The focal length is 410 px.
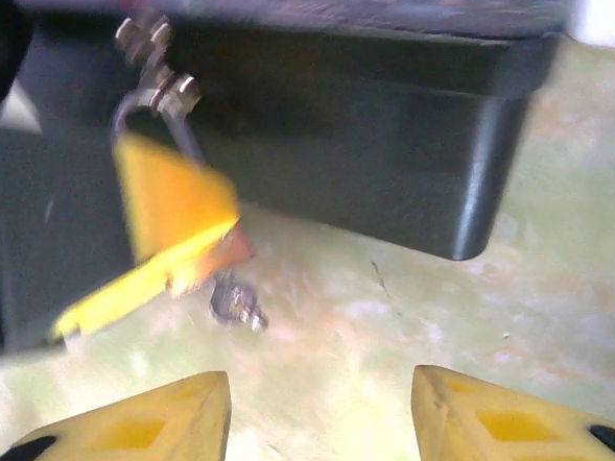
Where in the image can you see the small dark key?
(235, 301)

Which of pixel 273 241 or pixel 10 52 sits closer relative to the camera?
pixel 10 52

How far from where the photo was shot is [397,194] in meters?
0.140

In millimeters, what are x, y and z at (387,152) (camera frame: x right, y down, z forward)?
(26, -25, 129)

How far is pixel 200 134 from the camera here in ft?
0.532

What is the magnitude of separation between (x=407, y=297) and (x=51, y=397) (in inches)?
8.78

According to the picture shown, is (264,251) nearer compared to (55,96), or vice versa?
(55,96)

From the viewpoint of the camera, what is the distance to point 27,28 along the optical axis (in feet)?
0.512

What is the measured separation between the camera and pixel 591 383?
17.5cm

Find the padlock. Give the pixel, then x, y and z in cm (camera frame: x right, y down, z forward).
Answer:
(227,251), at (-2.7, 0.7, 13.5)

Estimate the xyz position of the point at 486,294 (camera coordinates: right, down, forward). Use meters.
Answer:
(0.089, 0.032, 0.201)

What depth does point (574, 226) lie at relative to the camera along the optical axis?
7.88 inches

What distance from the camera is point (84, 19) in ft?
0.479

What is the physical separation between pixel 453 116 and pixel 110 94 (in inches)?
5.36

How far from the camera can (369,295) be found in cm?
21.7

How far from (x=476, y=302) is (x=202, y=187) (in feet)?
0.483

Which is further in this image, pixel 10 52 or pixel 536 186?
pixel 536 186

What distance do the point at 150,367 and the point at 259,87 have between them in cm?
18.2

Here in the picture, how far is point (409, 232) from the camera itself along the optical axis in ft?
0.492
